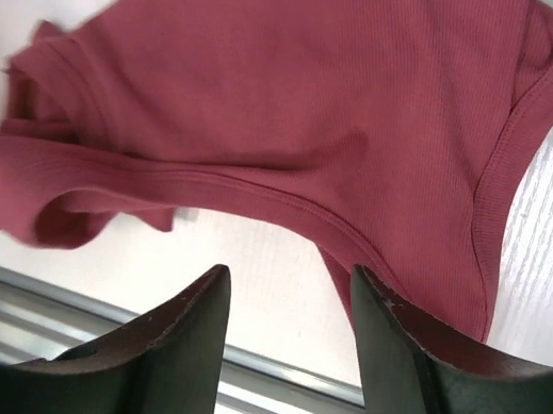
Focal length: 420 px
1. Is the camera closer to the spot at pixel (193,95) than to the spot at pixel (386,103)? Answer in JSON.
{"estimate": false}
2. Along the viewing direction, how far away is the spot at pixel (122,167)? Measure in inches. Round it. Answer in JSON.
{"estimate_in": 9}
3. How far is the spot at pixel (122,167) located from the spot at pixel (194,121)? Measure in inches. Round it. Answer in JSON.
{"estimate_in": 2}
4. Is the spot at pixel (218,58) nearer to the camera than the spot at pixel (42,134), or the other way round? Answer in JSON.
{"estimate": "spot at pixel (218,58)"}
